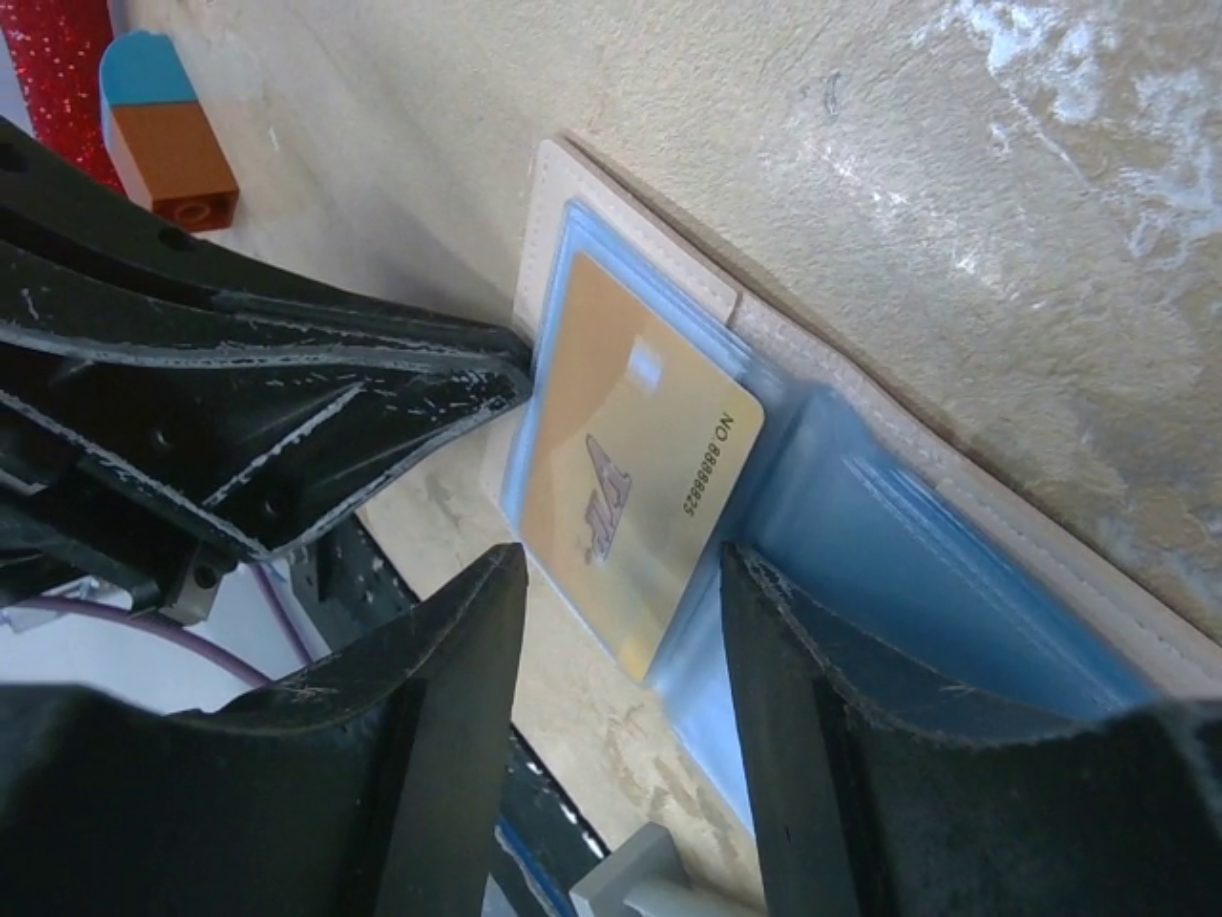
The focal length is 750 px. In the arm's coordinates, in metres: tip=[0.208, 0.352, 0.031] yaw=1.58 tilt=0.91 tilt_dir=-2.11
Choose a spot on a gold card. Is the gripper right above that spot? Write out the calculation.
Gold card: at (646, 430)
Going straight down, the gripper lands at: (655, 542)
Gap right in the picture ≈ -0.003 m
Gap up in the picture ≈ 0.024 m
Picture right, in the arm's axes = (cos(yaw), sin(yaw)) = (cos(1.58), sin(1.58)) = (-0.009, 1.000)
Picture up, in the arm's axes = (-sin(yaw), cos(yaw)) = (-1.000, -0.009)
Move = gap right × picture right + gap up × picture up = -0.003 × (-0.009, 1.000) + 0.024 × (-1.000, -0.009) = (-0.024, -0.003) m
Goal = tip + move = (0.208, 0.352) + (-0.024, -0.003) = (0.184, 0.349) m
Distance to move = √((-0.024)² + (-0.003)²) = 0.024 m
Lined up (within 0.02 m)? 0.024 ≥ 0.02, so no
